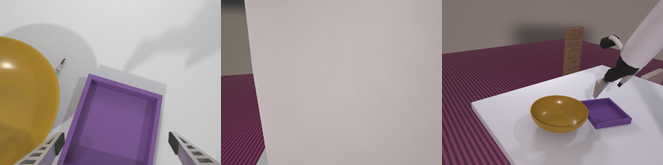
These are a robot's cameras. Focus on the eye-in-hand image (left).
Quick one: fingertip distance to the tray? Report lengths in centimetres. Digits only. 9.9
